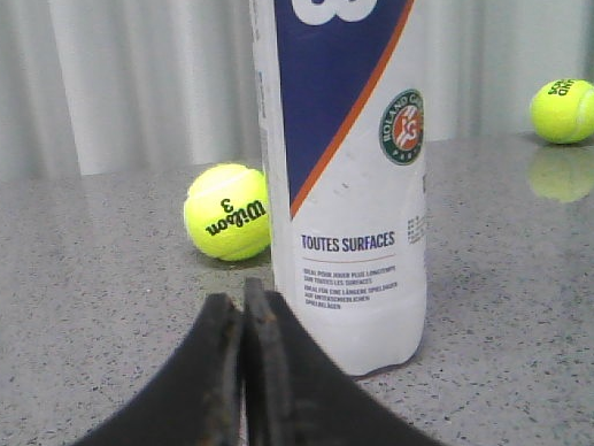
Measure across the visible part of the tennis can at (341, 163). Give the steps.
Physical size ≈ 6.7 cm
Edge pixels: (264, 163), (424, 163)
Size in the image = 424 - 264 = 160 px
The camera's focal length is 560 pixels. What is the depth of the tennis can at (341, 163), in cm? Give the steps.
Distance = focal length * physical size / size in the image = 560 * 6.7 / 160 = 23.4 cm
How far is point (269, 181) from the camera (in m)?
0.25
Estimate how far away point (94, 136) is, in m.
0.65
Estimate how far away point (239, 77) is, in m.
0.65
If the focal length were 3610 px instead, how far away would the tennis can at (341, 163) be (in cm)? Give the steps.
Distance = focal length * physical size / size in the image = 3610 * 6.7 / 160 = 151.2 cm
